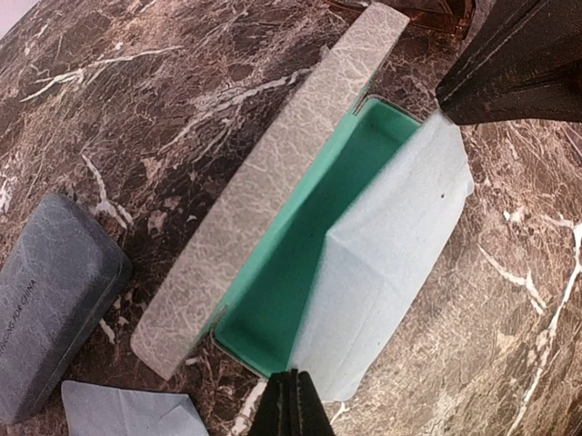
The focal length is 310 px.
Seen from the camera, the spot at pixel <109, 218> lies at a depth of 176 mm.
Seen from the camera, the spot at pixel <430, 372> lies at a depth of 148 mm.
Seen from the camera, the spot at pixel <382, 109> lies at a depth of 166 mm.
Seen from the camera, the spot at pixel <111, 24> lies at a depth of 214 mm.
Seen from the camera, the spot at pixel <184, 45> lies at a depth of 200 mm.
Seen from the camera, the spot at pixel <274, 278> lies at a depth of 163 mm.
